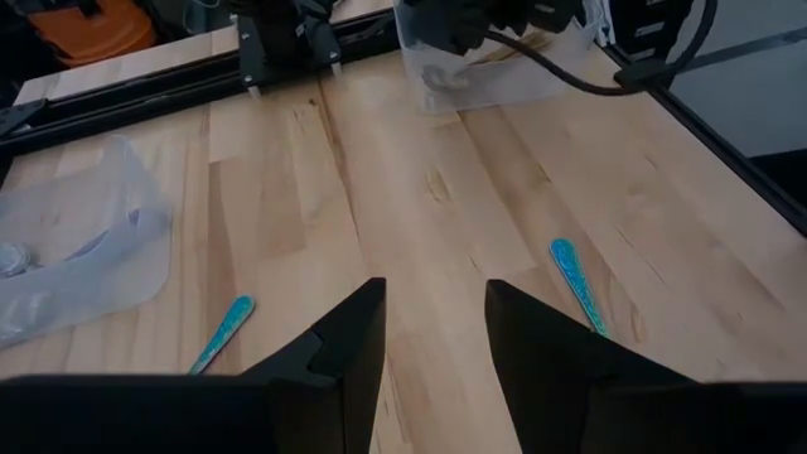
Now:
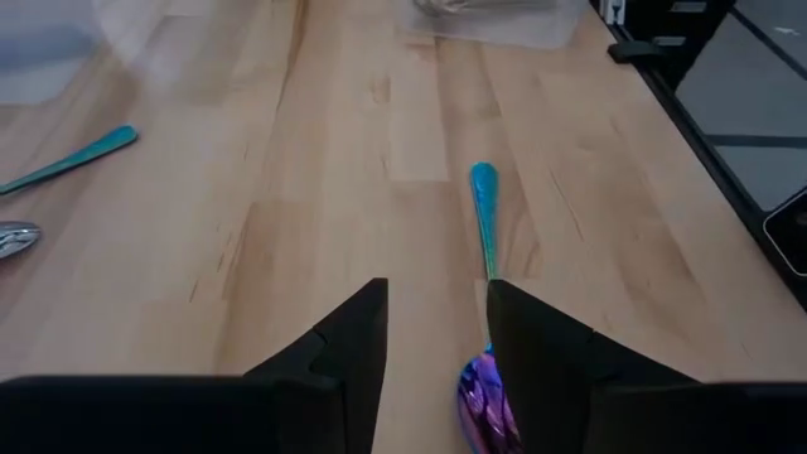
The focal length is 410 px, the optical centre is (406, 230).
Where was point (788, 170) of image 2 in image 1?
[770, 75]
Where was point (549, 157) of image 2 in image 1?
[609, 213]
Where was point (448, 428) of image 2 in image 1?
out of view
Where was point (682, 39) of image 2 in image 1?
[661, 24]
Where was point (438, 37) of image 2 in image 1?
[460, 111]
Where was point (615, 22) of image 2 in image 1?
[608, 42]
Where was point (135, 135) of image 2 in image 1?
[253, 303]
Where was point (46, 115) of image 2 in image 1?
[165, 305]
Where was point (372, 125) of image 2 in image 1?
[447, 228]
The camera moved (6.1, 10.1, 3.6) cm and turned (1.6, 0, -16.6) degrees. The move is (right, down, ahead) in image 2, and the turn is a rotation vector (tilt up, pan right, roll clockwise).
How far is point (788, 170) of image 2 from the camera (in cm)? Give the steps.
Same point in image 1: (770, 75)
Lens distortion: small
Corrected for the turn = (770, 75) rotated by (-1.6, 0, 16.6) degrees = (795, 197)
Disparity in y = 197 - 170 = 27 px
Pixels from centre = 197 - 230 = -33 px
Depth = (focal length × move down - pixels from centre × move ahead) / disparity = (410 × 10.1 - (-33) × 3.6) / 27 = (4141 - (-118.8)) / 27 = 4259.8 / 27 = 157.8 cm
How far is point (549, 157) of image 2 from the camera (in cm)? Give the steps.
Same point in image 1: (609, 213)
Lens distortion: small
Corrected for the turn = (609, 213) rotated by (-1.6, 0, 16.6) degrees = (604, 283)
Disparity in y = 283 - 157 = 126 px
Pixels from centre = 283 - 230 = 53 px
Depth = (focal length × move down - pixels from centre × move ahead) / disparity = (410 × 10.1 - 53 × 3.6) / 126 = (4141 - 190.8) / 126 = 3950.2 / 126 = 31.4 cm
